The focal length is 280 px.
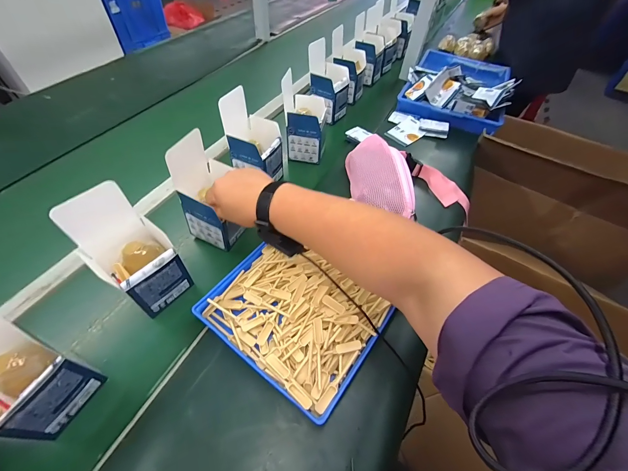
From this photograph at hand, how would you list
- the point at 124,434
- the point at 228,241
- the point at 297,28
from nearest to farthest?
the point at 124,434 < the point at 228,241 < the point at 297,28

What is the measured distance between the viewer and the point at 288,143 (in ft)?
2.191

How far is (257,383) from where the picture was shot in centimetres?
39.4

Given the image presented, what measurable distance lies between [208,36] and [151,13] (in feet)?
4.427

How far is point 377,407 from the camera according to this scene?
0.382 metres

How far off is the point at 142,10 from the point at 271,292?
2.475m

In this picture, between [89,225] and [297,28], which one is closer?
[89,225]

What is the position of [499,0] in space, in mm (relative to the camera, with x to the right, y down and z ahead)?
(1072, -1363, 1649)

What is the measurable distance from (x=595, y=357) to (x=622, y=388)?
0.031 meters

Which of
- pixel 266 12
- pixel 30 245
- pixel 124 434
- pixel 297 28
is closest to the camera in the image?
pixel 124 434

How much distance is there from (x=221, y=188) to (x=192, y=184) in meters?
0.094

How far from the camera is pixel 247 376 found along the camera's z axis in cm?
39.7

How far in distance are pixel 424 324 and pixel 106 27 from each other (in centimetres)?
254.9

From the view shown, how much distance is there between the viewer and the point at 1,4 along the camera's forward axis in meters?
1.422

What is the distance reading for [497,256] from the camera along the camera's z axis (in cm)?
79.3

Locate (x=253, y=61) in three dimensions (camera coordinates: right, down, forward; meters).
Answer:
(-0.229, -0.657, 1.078)

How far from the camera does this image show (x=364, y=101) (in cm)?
93.3

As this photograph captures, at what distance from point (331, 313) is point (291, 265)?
108mm

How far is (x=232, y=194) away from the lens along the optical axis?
0.389 metres

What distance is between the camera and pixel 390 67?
3.445ft

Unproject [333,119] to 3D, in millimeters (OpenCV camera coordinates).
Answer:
(56, -330, 806)

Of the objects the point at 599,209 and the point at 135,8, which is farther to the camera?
the point at 135,8

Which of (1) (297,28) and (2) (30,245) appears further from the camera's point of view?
(1) (297,28)
